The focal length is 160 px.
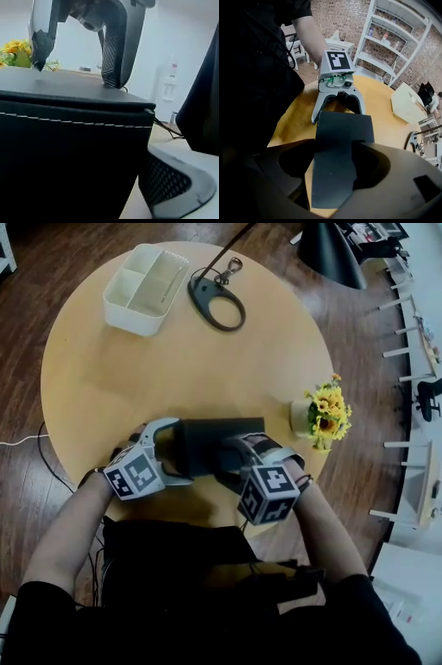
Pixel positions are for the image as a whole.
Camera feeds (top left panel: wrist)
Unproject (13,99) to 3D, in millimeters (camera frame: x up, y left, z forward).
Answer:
(4, 49, 74)

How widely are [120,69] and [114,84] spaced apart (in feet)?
0.043

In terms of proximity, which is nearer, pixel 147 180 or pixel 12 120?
pixel 12 120

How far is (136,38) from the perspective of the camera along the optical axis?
136 millimetres

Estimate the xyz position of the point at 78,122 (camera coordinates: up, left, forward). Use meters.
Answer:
(-0.008, 0.017, 0.089)

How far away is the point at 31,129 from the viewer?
0.268ft

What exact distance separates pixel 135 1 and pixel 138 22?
0.066ft

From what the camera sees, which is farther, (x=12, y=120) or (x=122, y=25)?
(x=122, y=25)

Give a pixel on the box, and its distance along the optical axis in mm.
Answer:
(38, 155), 86 mm

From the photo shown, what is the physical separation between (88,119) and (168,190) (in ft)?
0.222

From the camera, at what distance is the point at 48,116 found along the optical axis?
0.083 m

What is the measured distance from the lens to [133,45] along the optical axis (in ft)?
0.443

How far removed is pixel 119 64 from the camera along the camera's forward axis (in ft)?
0.431

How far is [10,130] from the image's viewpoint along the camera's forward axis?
0.077 meters

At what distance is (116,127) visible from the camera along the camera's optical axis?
0.096 metres

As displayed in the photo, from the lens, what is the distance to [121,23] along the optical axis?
5.18 inches
